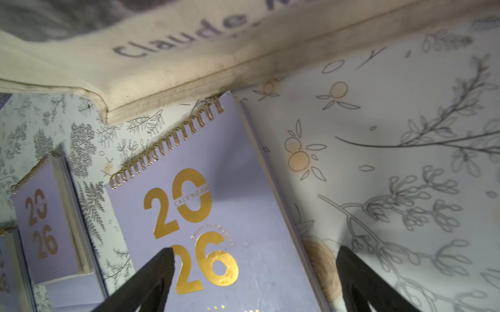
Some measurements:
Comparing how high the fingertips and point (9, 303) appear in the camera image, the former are higher.
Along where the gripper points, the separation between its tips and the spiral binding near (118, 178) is 7 centimetres.
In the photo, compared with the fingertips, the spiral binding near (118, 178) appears higher.
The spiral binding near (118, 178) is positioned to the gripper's left.
